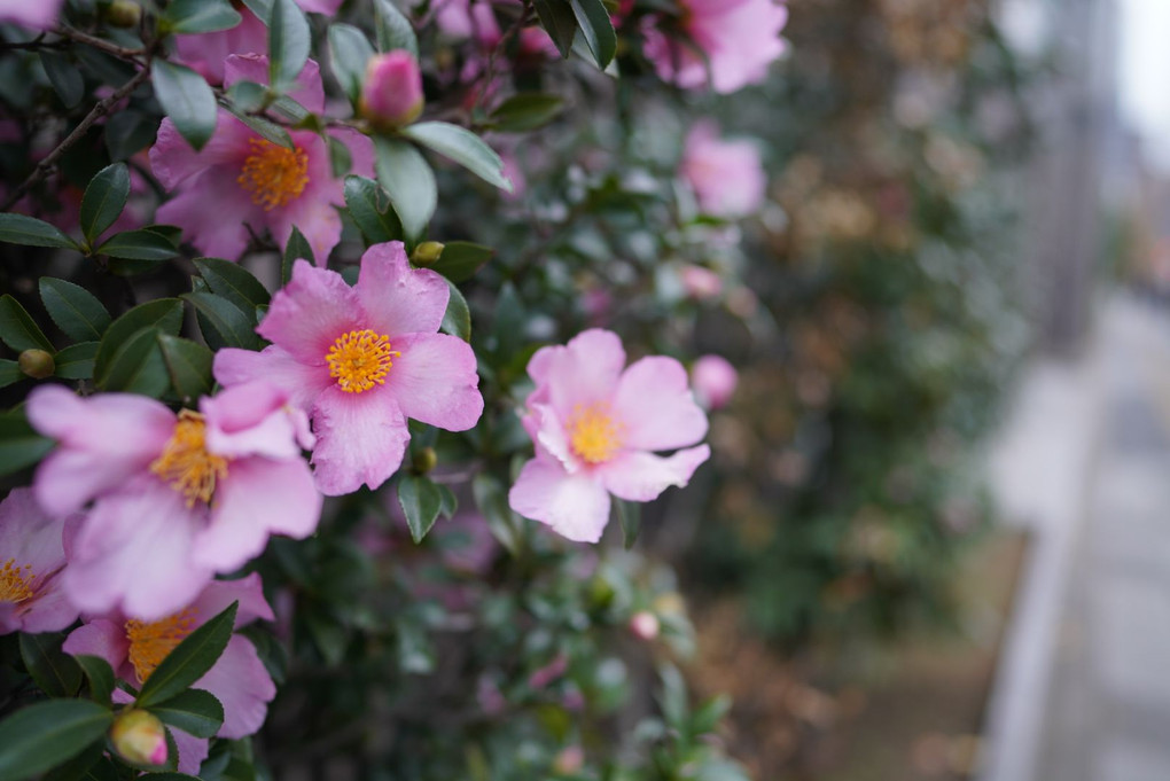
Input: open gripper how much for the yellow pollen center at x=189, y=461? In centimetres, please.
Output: 2.0 centimeters.
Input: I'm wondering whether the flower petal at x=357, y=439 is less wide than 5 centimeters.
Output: Yes.
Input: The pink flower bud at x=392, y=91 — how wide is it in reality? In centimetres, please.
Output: 1.7 centimeters.
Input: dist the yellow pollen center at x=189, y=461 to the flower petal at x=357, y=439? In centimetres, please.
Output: 5.1 centimeters.
